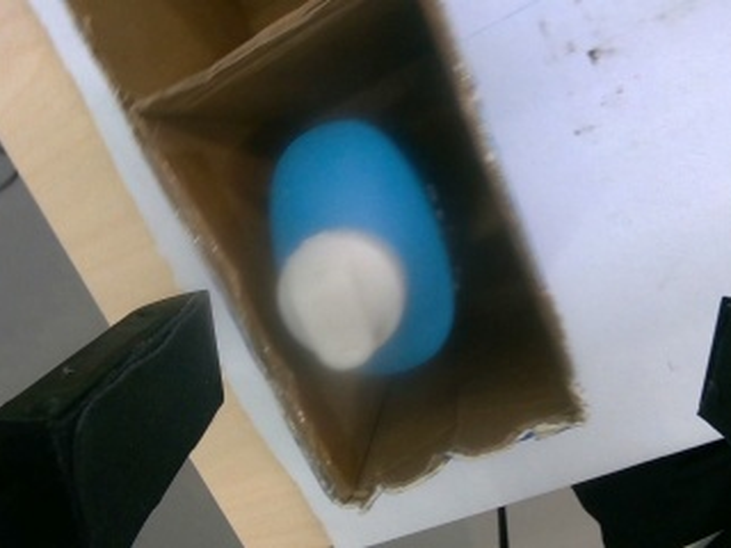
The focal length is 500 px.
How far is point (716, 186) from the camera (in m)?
0.287
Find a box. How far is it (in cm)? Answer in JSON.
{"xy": [231, 71], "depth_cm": 14.9}
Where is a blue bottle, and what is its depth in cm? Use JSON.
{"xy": [366, 307], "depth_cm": 12.2}
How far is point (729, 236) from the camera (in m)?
0.293
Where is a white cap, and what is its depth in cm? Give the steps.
Pixel: (339, 281)
Endpoints: (299, 341), (385, 246)
Span in pixels = √((385 − 299)² + (341 − 246)²) = 128 px
Real span ≈ 3.2 cm
Distance = focal length × real span / span in pixels = 500 × 3.2 / 128 = 12.5 cm
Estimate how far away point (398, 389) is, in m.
0.258
